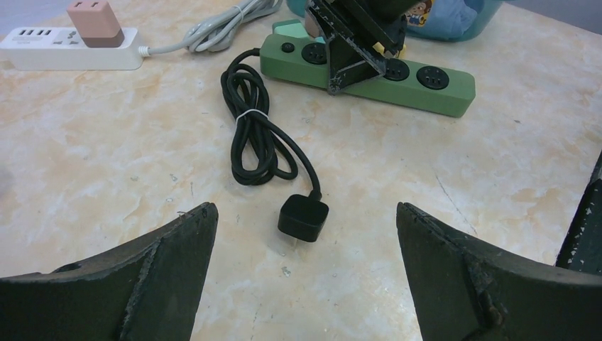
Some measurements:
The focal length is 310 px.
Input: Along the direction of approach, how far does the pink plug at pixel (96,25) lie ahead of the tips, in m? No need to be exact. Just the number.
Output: 0.27
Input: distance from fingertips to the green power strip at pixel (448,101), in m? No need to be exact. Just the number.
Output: 0.27
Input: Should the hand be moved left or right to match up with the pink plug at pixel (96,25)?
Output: left
